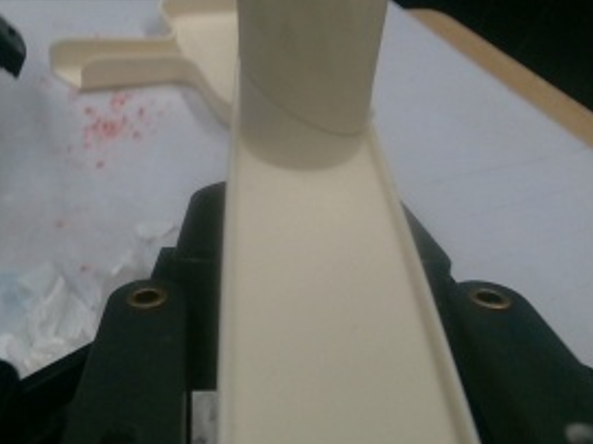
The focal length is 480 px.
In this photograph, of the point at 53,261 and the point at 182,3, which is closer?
the point at 53,261

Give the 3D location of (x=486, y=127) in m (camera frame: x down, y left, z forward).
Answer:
(-0.068, -0.137, 0.356)

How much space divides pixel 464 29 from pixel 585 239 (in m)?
0.332

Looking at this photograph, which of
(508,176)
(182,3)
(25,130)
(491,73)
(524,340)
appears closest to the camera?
(524,340)

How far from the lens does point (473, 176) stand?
30.8 centimetres

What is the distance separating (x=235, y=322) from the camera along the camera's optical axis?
0.234 feet

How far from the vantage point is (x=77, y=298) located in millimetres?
185

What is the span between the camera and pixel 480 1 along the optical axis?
4.201ft

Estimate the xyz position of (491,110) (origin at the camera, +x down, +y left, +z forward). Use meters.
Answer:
(-0.086, -0.148, 0.376)

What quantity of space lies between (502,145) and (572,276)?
4.51 inches

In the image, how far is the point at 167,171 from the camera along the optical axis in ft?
0.814

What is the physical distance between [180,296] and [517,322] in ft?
0.161

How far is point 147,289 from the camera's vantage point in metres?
0.073

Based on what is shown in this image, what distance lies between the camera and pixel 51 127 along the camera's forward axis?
0.253 metres

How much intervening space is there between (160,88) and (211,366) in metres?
0.263

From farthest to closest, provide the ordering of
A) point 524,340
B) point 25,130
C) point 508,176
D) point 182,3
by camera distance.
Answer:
1. point 182,3
2. point 508,176
3. point 25,130
4. point 524,340

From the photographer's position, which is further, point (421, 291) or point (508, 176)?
point (508, 176)

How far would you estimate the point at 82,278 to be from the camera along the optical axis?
0.630 ft

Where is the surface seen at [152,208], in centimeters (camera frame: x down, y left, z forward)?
(-0.6, 7.1, 22.8)

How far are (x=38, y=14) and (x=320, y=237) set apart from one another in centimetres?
36.1

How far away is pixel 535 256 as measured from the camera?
0.873ft

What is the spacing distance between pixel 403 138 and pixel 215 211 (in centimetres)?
24.7

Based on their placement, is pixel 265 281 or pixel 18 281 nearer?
pixel 265 281
